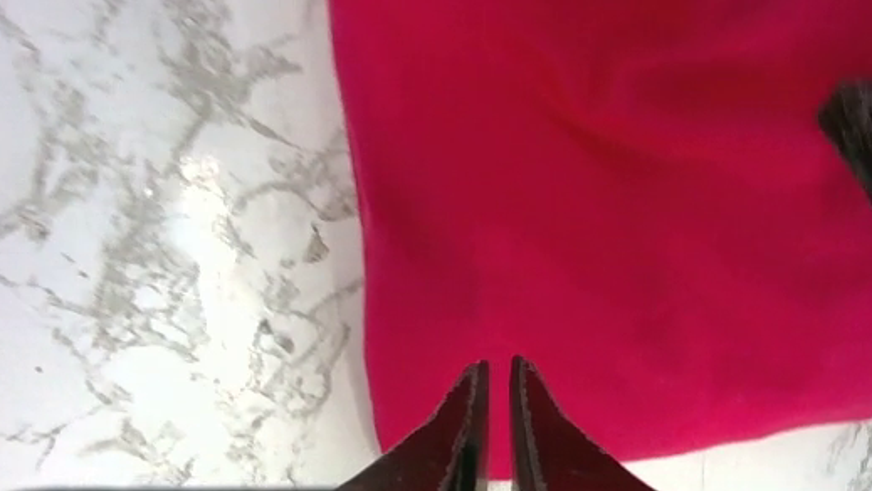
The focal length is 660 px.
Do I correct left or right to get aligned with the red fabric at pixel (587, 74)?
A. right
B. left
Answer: A.
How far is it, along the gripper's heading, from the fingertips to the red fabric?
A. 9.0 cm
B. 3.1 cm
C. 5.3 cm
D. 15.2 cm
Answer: A.
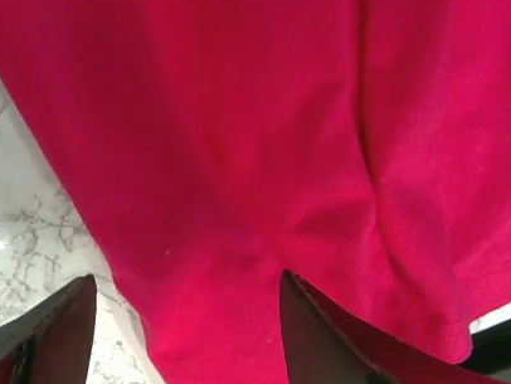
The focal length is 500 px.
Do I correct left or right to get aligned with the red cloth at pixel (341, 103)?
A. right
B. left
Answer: A.
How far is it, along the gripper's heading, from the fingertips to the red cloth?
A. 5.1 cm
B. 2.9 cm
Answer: A.
